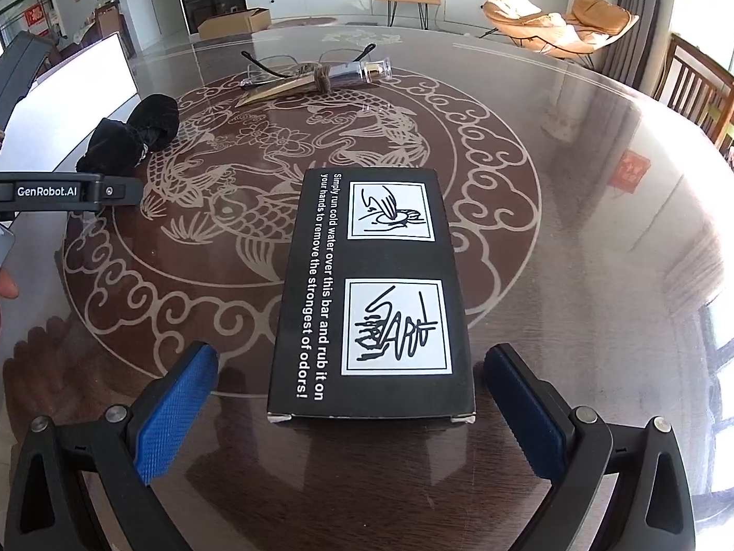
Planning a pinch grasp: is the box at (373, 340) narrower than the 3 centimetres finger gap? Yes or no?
No.

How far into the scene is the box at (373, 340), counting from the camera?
8.5 centimetres.

